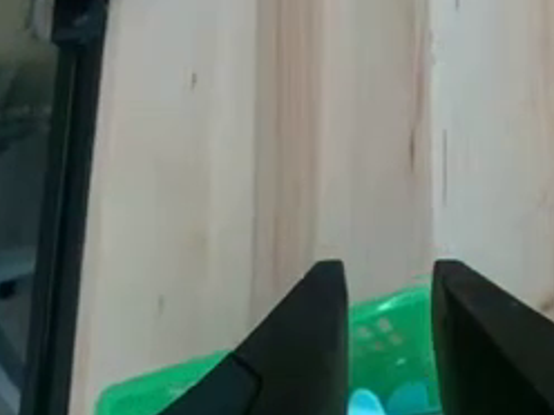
does pixel 461,304 sit further than 6 cm away from the lens

yes

For this image, determine the depth of pixel 41,5. Roughly is fine.

33 cm

Check whether the distance from the camera to pixel 139,128 exceeds 20 cm.

yes

Is pixel 21,79 nearer to the camera than pixel 376,244, or the other way round?

pixel 376,244

Depth to pixel 552,306, please. Roughly is fine.

25 cm

What's the distance between pixel 376,244 and pixel 461,304? Roughly is fine.

18 cm

Estimate depth: pixel 400,184. Roughly is fine.

28 cm

